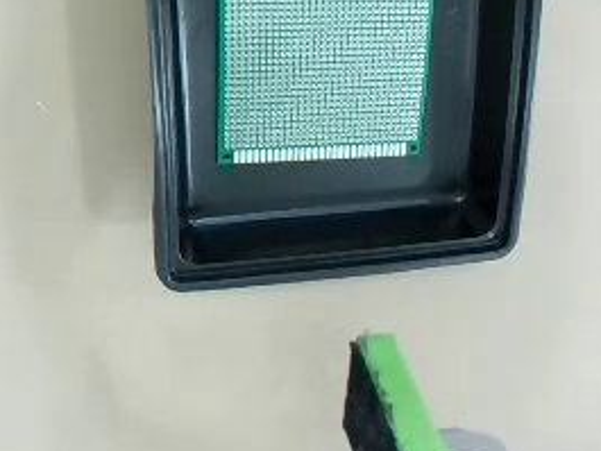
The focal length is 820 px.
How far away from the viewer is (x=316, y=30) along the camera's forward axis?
28.8 centimetres

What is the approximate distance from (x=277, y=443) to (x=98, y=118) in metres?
0.19

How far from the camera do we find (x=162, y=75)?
256 mm

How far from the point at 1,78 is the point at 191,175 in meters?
0.08

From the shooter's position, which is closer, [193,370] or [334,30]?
[334,30]

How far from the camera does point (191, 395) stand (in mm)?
364

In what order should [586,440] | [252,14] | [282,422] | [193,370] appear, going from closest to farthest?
1. [252,14]
2. [193,370]
3. [282,422]
4. [586,440]

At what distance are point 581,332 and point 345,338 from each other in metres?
0.12

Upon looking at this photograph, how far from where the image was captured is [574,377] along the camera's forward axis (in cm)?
41.0

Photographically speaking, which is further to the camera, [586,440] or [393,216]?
[586,440]

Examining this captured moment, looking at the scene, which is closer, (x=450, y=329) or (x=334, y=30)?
(x=334, y=30)

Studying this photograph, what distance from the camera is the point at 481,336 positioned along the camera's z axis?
38.1 centimetres

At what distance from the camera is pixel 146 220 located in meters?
0.32

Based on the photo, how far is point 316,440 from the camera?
1.293 feet

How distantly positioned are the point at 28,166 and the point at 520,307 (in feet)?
0.76

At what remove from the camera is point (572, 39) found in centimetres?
31.4

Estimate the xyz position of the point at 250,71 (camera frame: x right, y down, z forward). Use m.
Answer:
(-0.017, -0.055, 0.291)

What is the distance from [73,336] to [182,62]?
0.13 metres

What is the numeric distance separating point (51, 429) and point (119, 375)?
0.05 m

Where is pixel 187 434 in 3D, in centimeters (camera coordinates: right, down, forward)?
(-5.1, 10.0, 37.6)

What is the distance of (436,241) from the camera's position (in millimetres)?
316

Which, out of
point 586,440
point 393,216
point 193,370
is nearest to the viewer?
point 393,216

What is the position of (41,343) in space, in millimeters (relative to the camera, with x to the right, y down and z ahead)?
(-109, 53, 336)
